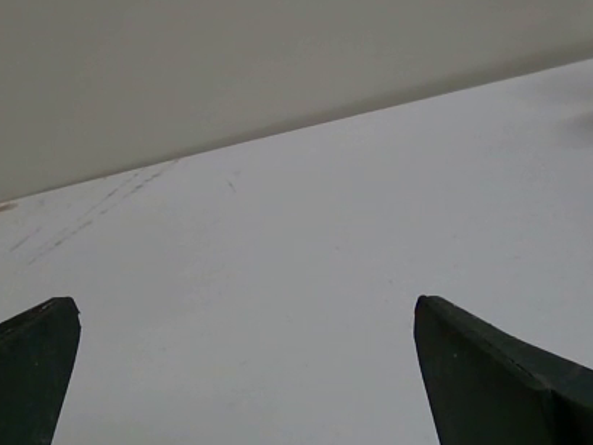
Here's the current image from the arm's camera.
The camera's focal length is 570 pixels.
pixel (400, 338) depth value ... 17 in.
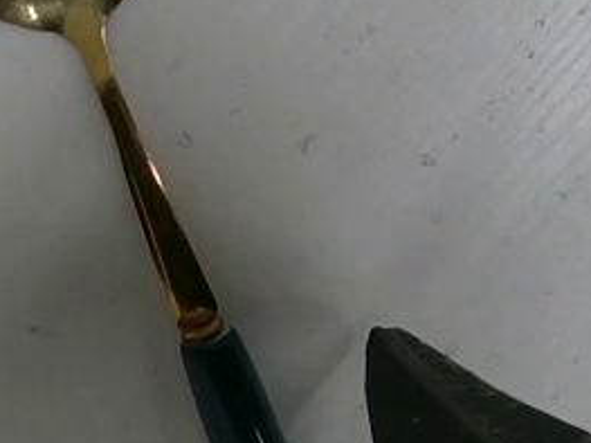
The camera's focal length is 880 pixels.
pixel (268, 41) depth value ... 6 in.
